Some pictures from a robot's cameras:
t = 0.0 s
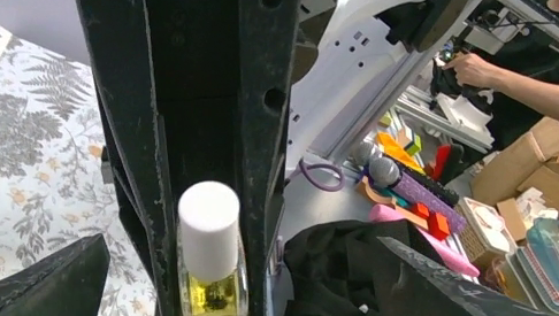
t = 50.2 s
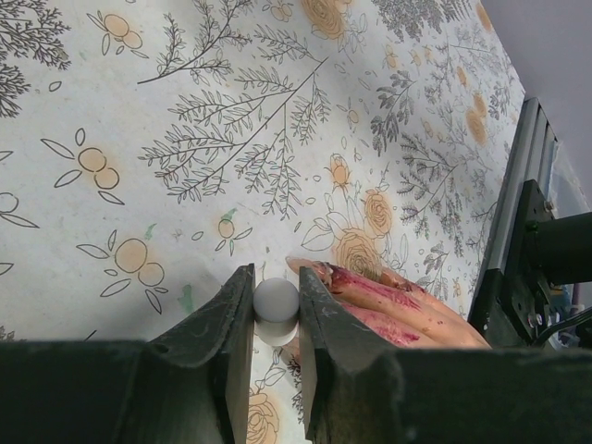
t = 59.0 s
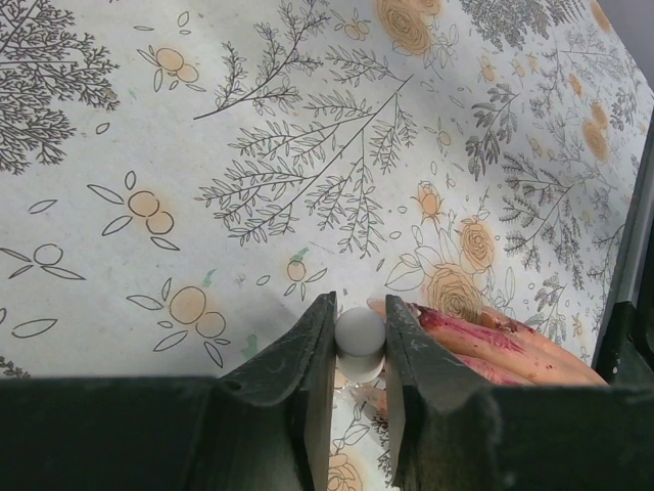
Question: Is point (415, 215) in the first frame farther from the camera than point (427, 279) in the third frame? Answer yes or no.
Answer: Yes

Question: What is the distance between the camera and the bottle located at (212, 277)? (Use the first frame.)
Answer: 14.0 cm

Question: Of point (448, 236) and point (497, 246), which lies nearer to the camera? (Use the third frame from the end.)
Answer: Point (448, 236)

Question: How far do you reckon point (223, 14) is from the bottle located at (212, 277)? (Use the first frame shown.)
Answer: 9.1 cm

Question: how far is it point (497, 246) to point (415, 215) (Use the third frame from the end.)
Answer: 192.8 cm

